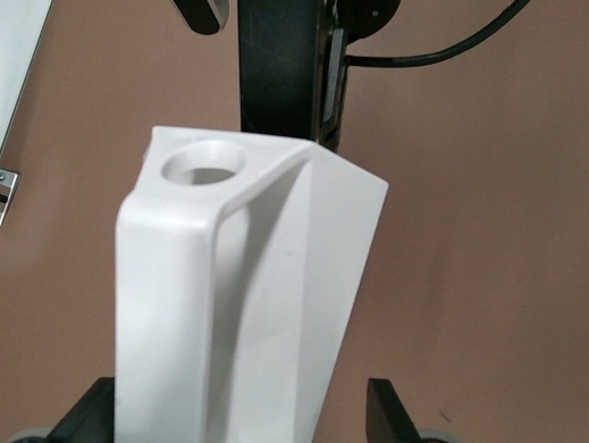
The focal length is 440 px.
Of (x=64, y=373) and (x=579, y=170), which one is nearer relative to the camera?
(x=64, y=373)

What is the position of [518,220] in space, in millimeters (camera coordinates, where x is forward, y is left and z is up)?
(601, -298, 0)

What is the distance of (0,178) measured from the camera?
585 millimetres

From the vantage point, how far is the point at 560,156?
61.7 cm

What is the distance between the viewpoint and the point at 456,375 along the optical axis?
1.863ft

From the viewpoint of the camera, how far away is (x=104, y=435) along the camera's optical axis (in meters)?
0.131

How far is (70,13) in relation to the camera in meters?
0.640

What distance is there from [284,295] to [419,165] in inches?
20.96

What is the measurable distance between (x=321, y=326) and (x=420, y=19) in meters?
0.630

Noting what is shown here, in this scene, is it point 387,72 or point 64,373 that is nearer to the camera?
point 64,373

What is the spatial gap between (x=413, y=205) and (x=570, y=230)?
0.688ft

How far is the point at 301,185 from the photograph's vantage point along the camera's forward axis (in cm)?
11.3

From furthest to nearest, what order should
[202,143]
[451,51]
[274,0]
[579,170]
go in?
[579,170] > [451,51] > [274,0] > [202,143]

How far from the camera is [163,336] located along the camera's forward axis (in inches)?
3.45

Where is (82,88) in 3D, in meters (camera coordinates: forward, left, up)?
(0.621, 0.304, 0.191)

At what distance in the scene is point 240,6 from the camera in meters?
0.146

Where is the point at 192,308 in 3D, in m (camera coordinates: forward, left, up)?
(0.084, 0.020, -0.017)

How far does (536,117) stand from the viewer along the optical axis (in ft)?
2.052

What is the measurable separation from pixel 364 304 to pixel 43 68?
1.855ft

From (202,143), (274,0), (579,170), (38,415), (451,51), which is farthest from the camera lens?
(579,170)

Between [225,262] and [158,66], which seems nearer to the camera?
[225,262]

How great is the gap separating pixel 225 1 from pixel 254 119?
0.106 meters

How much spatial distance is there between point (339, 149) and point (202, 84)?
215mm
